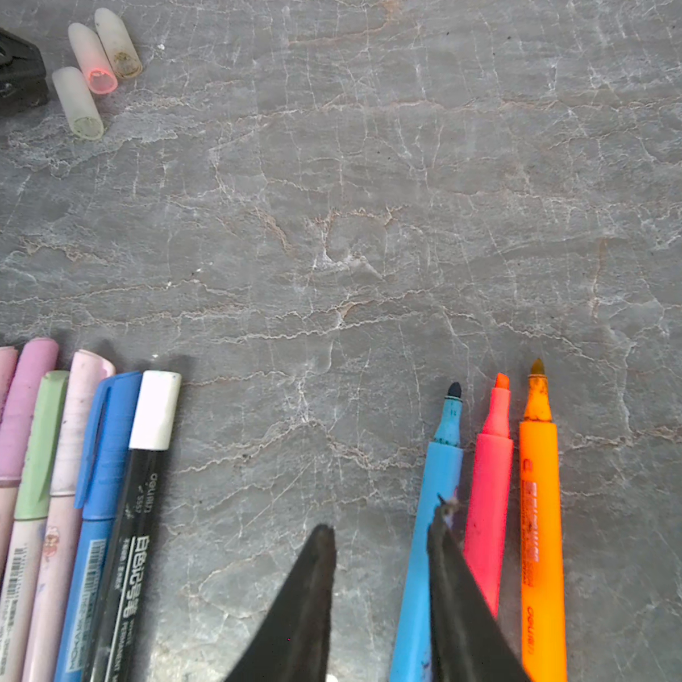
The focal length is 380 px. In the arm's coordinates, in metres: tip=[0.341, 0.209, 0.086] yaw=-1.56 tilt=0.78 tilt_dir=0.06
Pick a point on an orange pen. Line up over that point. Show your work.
Orange pen: at (540, 462)
Where the gripper would land: (383, 515)
Offset right in the image ≈ 0.064 m
Offset up in the image ≈ 0.020 m
Image right, in the arm's axes = (cos(yaw), sin(yaw)) = (cos(-1.56), sin(-1.56)) = (0.011, -1.000)
Image up, in the arm's axes = (-sin(yaw), cos(yaw)) = (1.000, 0.011)
Move = offset right × image right + offset up × image up = 0.064 × (0.011, -1.000) + 0.020 × (1.000, 0.011) = (0.021, -0.064) m
New position = tip + move = (0.341, 0.209) + (0.021, -0.064) = (0.362, 0.145) m
Length of the move = √(0.021² + (-0.064)²) = 0.067 m
Lined up to begin with (within 0.02 m)? 0.067 ≥ 0.02, so no
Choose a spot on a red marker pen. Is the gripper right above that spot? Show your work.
Red marker pen: at (486, 517)
Where the gripper would land: (383, 515)
Offset right in the image ≈ 0.041 m
Offset up in the image ≈ 0.001 m
Image right, in the arm's axes = (cos(yaw), sin(yaw)) = (cos(-1.56), sin(-1.56)) = (0.011, -1.000)
Image up, in the arm's axes = (-sin(yaw), cos(yaw)) = (1.000, 0.011)
Move = offset right × image right + offset up × image up = 0.041 × (0.011, -1.000) + 0.001 × (1.000, 0.011) = (0.001, -0.041) m
New position = tip + move = (0.341, 0.209) + (0.001, -0.041) = (0.342, 0.168) m
Length of the move = √(0.001² + (-0.041)²) = 0.041 m
Lined up (within 0.02 m)? 0.041 ≥ 0.02, so no
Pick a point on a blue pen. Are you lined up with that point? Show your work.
Blue pen: at (119, 389)
Where the gripper would land: (383, 515)
Offset right in the image ≈ -0.115 m
Offset up in the image ≈ 0.047 m
Image right, in the arm's axes = (cos(yaw), sin(yaw)) = (cos(-1.56), sin(-1.56)) = (0.011, -1.000)
Image up, in the arm's axes = (-sin(yaw), cos(yaw)) = (1.000, 0.011)
Move = offset right × image right + offset up × image up = -0.115 × (0.011, -1.000) + 0.047 × (1.000, 0.011) = (0.046, 0.116) m
New position = tip + move = (0.341, 0.209) + (0.046, 0.116) = (0.387, 0.325) m
Length of the move = √(0.046² + 0.116²) = 0.125 m
Lined up (within 0.02 m)? 0.125 ≥ 0.02, so no
